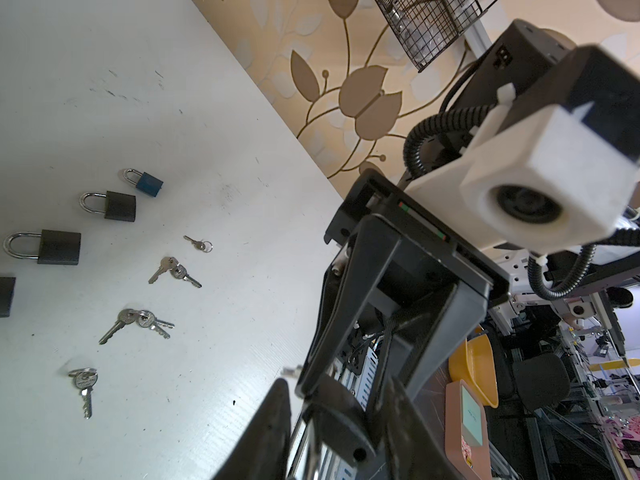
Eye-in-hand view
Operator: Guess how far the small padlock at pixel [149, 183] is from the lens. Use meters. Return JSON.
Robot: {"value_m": 0.372}
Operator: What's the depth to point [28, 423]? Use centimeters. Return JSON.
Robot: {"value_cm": 23.7}
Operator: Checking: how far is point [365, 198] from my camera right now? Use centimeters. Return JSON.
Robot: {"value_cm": 14.8}
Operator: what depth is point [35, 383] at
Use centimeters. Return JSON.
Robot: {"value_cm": 24.8}
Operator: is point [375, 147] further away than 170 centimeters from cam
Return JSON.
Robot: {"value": false}
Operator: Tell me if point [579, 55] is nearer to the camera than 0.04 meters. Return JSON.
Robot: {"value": false}
